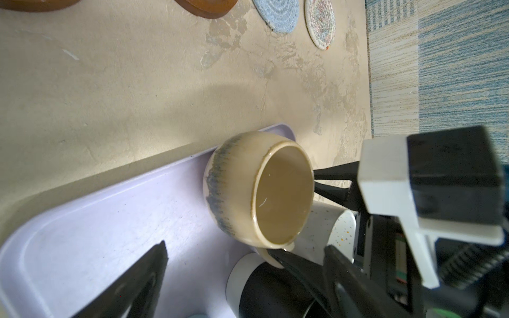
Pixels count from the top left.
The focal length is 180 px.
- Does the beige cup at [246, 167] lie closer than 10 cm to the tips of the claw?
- Yes
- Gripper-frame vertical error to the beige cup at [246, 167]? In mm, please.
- Up: 22 mm
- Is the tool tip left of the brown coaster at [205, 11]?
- No
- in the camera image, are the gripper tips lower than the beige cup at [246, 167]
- Yes
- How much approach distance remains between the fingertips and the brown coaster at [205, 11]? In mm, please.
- 168 mm
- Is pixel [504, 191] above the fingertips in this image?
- Yes
